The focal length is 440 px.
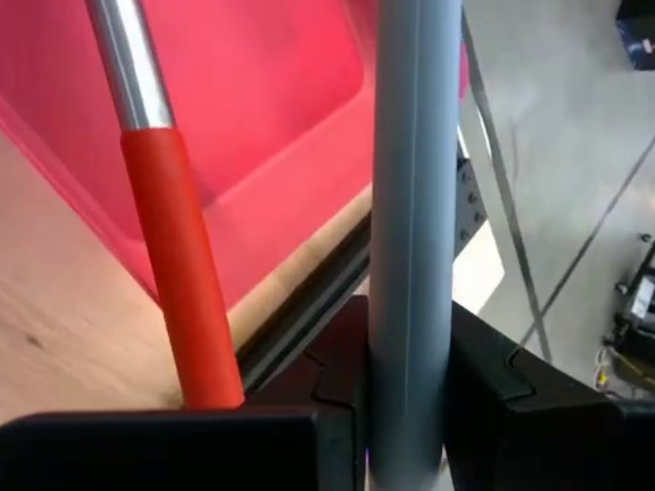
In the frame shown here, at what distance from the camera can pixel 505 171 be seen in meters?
1.927

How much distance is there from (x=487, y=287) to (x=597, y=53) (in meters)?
2.422

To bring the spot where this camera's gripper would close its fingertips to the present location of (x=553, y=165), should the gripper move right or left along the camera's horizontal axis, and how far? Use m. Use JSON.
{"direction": "right", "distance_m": 1.144}

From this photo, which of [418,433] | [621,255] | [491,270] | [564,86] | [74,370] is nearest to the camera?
[418,433]

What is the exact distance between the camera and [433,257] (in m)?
0.074

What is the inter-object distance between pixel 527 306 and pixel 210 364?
251.3cm

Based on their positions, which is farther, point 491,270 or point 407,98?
point 491,270

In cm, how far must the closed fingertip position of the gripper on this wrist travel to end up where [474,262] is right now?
29.9

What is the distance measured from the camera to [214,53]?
211 mm

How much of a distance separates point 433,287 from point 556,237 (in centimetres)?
266.9

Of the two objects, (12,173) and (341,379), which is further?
(12,173)

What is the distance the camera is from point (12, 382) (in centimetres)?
19.5

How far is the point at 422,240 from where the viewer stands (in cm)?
7.4

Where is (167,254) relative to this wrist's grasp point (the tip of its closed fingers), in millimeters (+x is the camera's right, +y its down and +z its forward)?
(-70, -15, 39)

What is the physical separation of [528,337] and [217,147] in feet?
8.599

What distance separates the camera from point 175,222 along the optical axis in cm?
14.7

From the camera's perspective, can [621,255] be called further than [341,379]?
Yes

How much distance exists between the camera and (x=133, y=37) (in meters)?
0.148

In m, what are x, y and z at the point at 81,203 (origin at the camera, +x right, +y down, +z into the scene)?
(-0.103, -0.018, 0.194)

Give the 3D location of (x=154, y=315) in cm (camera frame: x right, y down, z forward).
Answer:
(-8.5, 3.5, 22.6)

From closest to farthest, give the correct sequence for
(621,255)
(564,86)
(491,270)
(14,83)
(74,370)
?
(14,83) → (74,370) → (491,270) → (564,86) → (621,255)

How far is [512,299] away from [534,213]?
0.459 metres

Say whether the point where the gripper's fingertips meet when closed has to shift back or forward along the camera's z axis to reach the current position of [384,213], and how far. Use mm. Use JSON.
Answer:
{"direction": "back", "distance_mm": 32}

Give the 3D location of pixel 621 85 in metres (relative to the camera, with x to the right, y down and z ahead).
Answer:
(1.738, -0.949, 2.472)

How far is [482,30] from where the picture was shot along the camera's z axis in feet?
5.323

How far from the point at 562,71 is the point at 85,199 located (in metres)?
2.364

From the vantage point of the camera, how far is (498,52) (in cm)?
170.8
